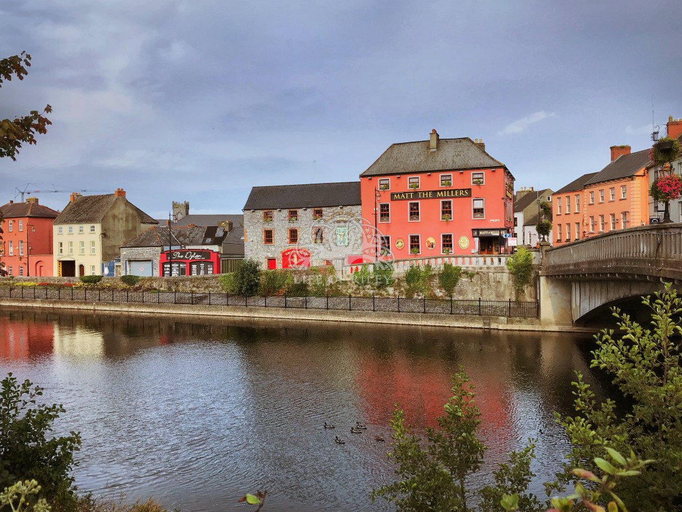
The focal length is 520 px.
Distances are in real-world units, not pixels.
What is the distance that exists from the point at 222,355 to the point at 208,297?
17.8m

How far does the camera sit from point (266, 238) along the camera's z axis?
162 ft

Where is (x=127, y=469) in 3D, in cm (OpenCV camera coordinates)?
(-500, 500, 1208)

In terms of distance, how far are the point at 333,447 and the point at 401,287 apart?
24.7 m

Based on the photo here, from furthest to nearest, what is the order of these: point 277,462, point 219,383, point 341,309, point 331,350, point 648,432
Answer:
1. point 341,309
2. point 331,350
3. point 219,383
4. point 277,462
5. point 648,432

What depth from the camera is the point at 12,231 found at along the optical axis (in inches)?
2578

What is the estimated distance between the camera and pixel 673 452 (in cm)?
514

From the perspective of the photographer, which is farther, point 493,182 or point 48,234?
point 48,234

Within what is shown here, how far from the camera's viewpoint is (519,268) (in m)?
32.9

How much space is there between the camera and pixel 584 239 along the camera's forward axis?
24.2 meters

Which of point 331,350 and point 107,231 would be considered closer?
point 331,350

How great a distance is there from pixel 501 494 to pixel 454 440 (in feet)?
5.39

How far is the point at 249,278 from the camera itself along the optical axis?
132 ft

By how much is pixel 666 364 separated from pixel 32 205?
7446cm

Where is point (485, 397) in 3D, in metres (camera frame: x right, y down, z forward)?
(4.95, 4.84, 17.72)

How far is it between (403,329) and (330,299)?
7.48m

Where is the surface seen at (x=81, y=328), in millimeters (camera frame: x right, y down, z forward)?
(-17691, 4917, 35210)

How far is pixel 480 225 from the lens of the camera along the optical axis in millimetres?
42506

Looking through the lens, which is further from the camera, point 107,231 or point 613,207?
point 107,231

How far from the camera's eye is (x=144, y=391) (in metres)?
19.1

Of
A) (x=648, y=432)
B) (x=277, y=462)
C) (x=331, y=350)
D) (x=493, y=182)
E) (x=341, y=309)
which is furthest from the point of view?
(x=493, y=182)

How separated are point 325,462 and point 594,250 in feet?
52.4

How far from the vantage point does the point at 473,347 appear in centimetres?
2583
